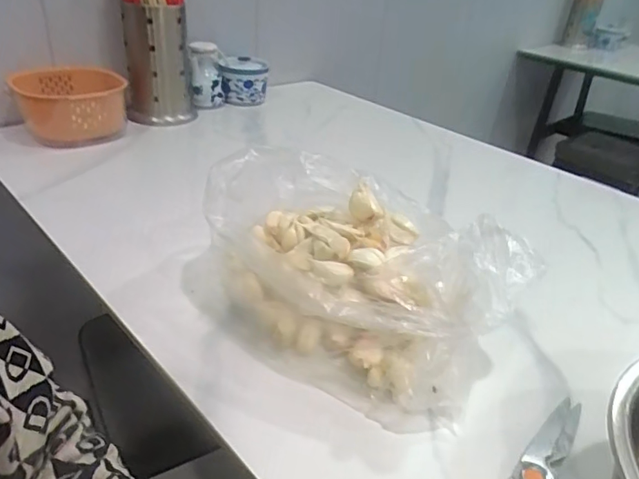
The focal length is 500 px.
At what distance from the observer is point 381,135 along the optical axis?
984 millimetres

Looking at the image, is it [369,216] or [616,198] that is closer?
[369,216]

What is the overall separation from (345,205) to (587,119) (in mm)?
1465

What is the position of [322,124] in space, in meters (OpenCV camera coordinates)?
(0.005, -0.234, 1.009)

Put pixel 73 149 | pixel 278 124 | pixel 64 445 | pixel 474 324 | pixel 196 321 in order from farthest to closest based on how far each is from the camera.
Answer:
pixel 278 124, pixel 73 149, pixel 196 321, pixel 474 324, pixel 64 445

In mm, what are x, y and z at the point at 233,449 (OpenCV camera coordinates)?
(-57, 138, 327)

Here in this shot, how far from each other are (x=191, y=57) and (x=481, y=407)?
2.304 ft

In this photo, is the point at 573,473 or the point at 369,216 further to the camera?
the point at 369,216

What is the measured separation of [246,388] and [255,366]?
0.073 ft

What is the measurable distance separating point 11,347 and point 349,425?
0.727 ft

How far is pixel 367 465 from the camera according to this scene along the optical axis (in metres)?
0.33

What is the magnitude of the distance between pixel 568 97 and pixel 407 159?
1016 mm

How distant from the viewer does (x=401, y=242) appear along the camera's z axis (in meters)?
0.45

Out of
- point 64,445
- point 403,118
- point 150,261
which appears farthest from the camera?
point 403,118

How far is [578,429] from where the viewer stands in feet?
1.16

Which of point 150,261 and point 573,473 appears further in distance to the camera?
point 150,261

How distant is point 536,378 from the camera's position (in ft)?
1.32

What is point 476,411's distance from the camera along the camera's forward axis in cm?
36.8

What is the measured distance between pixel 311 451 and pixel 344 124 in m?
0.74

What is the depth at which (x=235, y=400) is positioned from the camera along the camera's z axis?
14.31 inches

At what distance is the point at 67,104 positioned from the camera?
67.4cm

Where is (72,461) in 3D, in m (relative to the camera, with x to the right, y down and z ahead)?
(-0.144, 0.129, 0.289)

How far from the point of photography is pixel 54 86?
74.4cm
